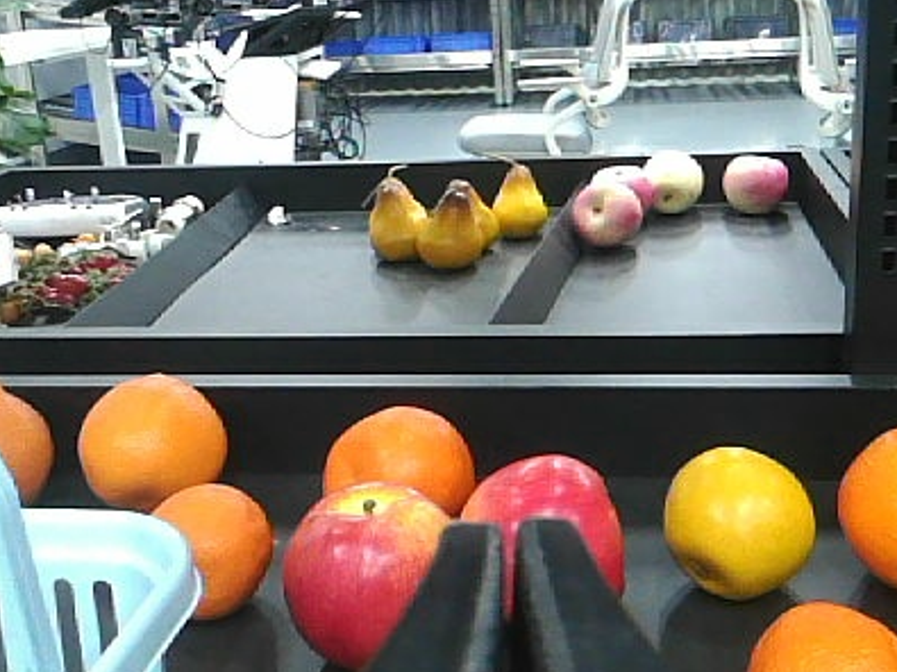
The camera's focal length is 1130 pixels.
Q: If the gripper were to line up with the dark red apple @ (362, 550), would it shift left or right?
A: Left
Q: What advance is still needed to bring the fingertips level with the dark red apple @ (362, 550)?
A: 0.38m
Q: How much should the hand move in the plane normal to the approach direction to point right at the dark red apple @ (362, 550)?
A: Left: 0.07m / down: 0.23m
